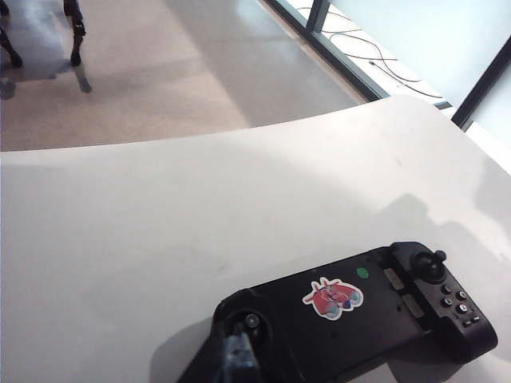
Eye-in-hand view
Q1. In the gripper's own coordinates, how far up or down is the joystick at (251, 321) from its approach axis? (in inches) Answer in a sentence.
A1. The gripper's vertical error to the joystick at (251, 321), expressed in its own frame, is 5 in down.

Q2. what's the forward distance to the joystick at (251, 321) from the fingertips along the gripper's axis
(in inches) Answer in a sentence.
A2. In the gripper's forward direction, the gap from the tips to the joystick at (251, 321) measures 4 in.

